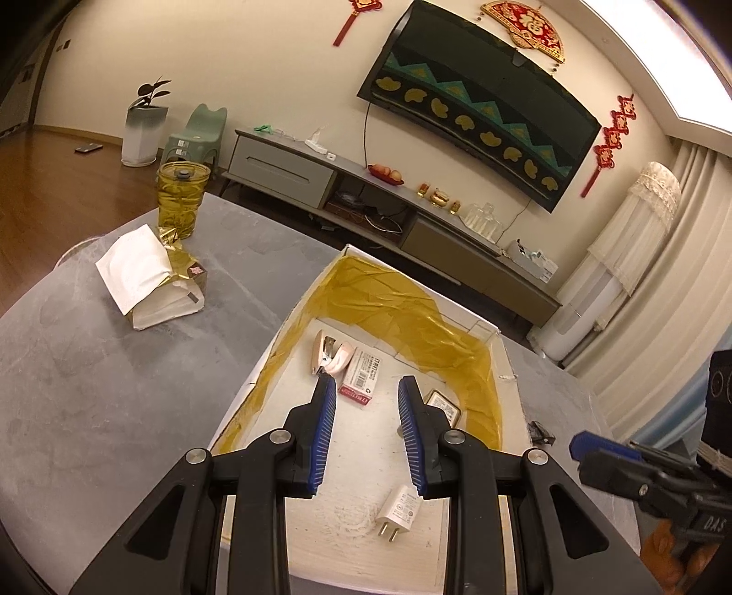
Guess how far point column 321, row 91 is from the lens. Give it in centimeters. It's about 130.9cm away.
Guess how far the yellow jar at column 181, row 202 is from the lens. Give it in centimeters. It's about 33.1cm away.
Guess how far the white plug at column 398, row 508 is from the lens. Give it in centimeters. It's about 20.5cm away.
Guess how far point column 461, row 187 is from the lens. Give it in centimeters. It's about 159.0cm away.
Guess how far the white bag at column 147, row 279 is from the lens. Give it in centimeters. It's about 22.2cm away.
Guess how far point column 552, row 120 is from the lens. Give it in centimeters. It's about 112.5cm away.
